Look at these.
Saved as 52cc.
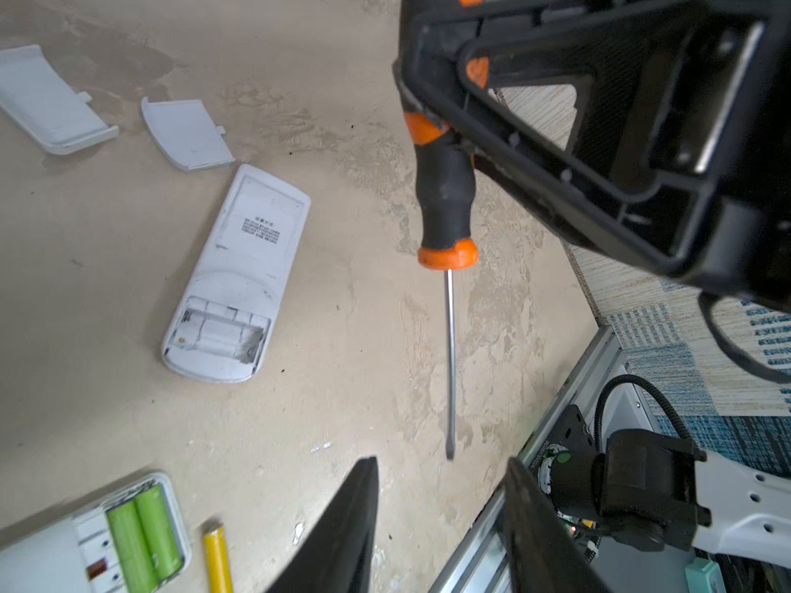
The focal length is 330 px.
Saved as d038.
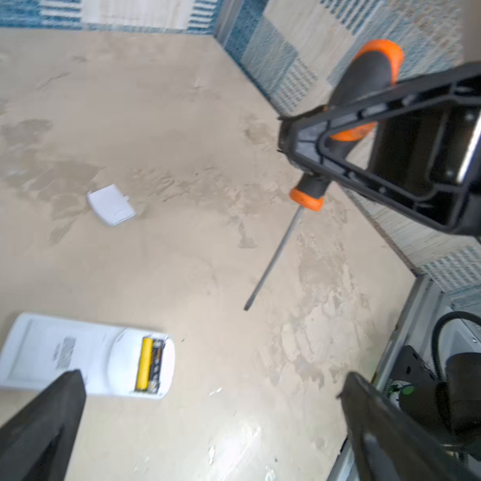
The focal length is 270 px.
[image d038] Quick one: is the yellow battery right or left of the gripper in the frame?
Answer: left
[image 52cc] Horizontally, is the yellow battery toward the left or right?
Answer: left
